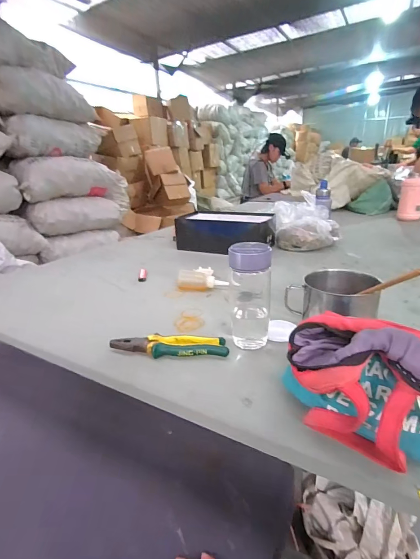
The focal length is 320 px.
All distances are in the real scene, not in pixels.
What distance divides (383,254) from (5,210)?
2.640m

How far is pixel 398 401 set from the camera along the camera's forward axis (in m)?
0.300

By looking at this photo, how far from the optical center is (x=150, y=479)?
0.508 metres

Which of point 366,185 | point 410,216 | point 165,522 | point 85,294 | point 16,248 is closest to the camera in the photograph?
point 165,522

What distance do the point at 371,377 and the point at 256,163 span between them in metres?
2.466

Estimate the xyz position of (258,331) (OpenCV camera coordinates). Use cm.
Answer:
(8.4, 9.0, 54.1)

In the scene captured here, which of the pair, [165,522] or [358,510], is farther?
[358,510]

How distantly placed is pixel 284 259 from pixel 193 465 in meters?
0.632

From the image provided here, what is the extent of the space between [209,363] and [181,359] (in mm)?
47

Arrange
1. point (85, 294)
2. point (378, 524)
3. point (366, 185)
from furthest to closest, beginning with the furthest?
point (366, 185)
point (85, 294)
point (378, 524)

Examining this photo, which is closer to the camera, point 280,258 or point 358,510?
point 358,510

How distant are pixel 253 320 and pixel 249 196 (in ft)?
7.385

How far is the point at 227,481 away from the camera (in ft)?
1.631

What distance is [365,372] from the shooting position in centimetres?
34.7

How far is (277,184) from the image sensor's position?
264.7 centimetres

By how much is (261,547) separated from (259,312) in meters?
0.327

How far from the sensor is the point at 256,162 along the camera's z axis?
8.436 ft

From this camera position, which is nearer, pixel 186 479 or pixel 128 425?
pixel 186 479

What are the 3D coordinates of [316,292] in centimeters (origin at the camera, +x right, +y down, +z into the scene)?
(19.5, 2.5, 57.2)

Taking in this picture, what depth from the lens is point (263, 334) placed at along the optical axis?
0.540m

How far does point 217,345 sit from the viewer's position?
52.2cm

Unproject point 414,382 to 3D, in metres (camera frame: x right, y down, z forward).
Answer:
(0.201, 0.101, 0.302)

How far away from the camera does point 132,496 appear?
48.7 cm
